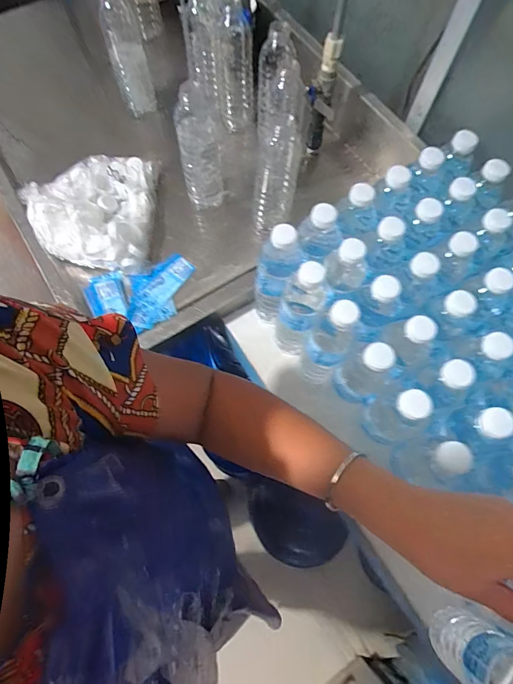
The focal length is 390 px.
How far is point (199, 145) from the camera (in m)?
0.566
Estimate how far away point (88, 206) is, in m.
0.607
